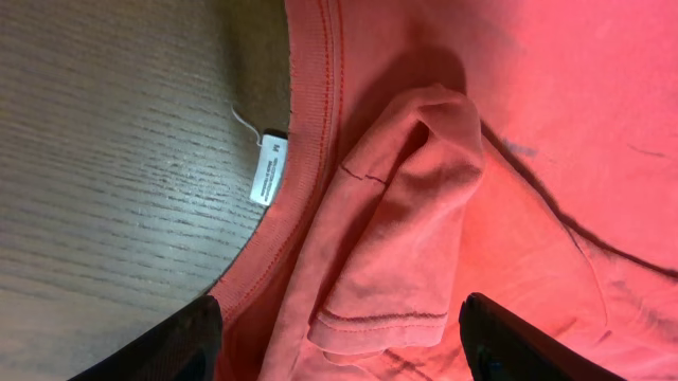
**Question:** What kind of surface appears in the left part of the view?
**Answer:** It is a brownish-grey surface with a wood-grain pattern.

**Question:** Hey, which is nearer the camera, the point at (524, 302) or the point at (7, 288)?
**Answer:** The point at (7, 288)

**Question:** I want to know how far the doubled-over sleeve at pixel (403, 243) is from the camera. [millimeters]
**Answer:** 156 millimeters

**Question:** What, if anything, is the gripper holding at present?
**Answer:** Nothing visible between its fingers.

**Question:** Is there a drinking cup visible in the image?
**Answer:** No.

